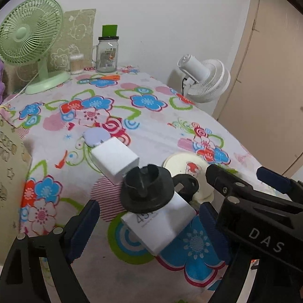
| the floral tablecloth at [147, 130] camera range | 0.234m |
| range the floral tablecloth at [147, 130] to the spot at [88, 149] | 0.099m |
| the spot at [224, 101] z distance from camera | 1.091m |
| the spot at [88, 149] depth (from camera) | 0.188m |
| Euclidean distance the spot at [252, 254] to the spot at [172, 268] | 0.089m |
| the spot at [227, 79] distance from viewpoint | 0.575m |
